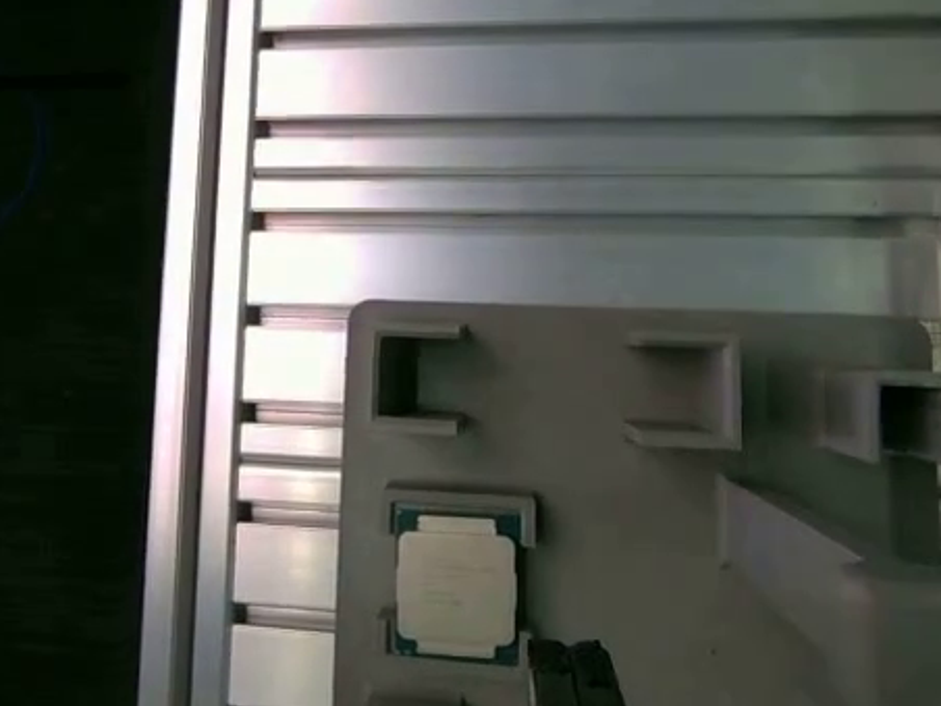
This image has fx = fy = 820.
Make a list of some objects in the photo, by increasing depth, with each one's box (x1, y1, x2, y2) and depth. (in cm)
- gray plastic fixture: [623, 330, 742, 451]; 30.8 cm
- gray plastic fixture: [372, 322, 465, 436]; 30.9 cm

